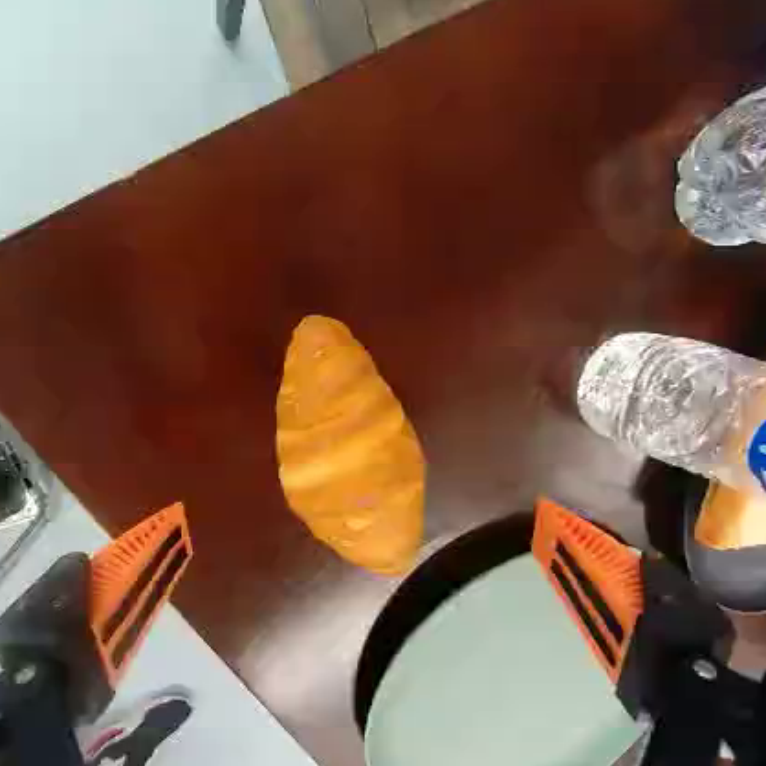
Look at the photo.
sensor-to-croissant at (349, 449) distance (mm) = 186
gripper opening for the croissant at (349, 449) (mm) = 64
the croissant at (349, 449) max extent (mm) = 109
